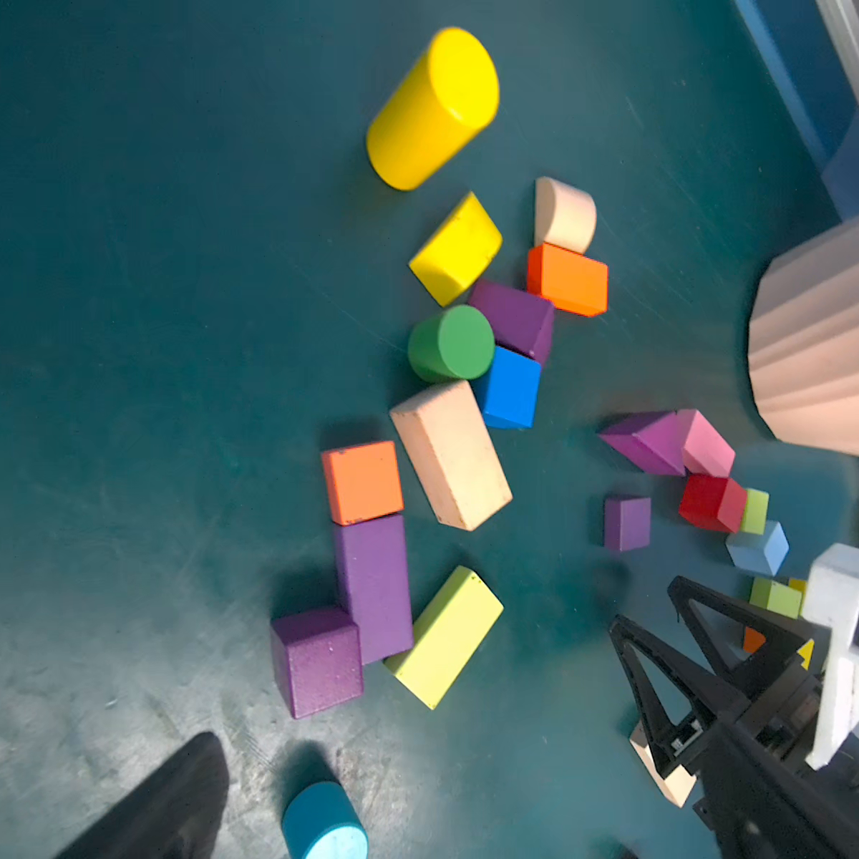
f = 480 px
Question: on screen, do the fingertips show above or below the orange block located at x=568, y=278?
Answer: Below.

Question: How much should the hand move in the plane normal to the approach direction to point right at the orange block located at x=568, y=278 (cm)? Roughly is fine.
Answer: 6 cm right; 5 cm up.

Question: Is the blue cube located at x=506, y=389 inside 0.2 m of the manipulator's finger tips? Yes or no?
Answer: Yes.

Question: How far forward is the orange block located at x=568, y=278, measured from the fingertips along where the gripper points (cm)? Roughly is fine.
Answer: 22 cm.

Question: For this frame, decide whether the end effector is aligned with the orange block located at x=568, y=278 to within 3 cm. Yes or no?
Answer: No.

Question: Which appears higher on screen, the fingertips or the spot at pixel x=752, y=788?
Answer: The fingertips.

